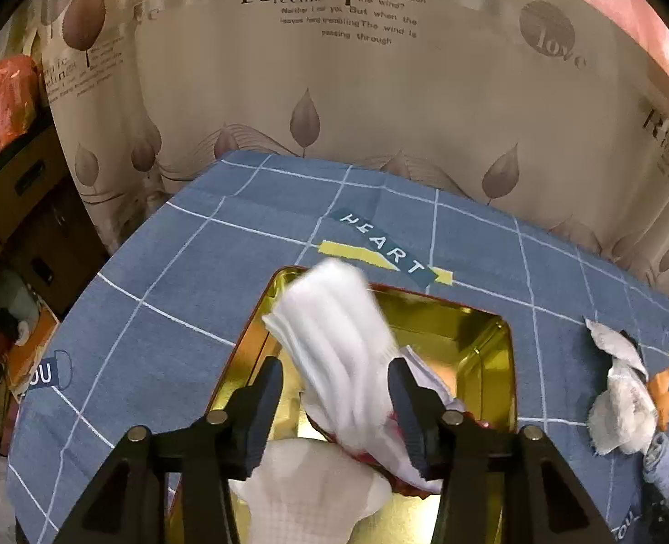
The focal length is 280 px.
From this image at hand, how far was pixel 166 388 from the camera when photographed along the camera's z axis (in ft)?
0.56

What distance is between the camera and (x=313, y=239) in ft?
0.93

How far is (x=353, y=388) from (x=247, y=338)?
2.73 inches

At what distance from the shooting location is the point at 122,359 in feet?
0.58

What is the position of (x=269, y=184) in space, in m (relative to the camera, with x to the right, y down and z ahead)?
(-0.082, -0.112, 0.342)

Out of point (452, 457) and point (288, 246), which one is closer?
point (452, 457)

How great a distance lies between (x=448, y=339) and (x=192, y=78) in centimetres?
46.0

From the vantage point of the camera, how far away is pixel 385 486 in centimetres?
12.1

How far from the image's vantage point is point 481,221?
1.054 ft

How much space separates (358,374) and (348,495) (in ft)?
0.22

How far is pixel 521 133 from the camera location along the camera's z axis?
0.26 metres

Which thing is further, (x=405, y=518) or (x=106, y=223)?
(x=106, y=223)

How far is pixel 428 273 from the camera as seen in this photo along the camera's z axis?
26.1 cm

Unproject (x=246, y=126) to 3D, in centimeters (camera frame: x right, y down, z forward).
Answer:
(-13.5, -22.7, 38.0)

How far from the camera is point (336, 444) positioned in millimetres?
134

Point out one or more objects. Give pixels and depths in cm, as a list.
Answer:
- open gold tin (489, 338): 18.3 cm
- white sock (339, 329): 14.4 cm

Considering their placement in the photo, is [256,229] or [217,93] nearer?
[256,229]

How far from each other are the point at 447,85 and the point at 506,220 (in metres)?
0.20
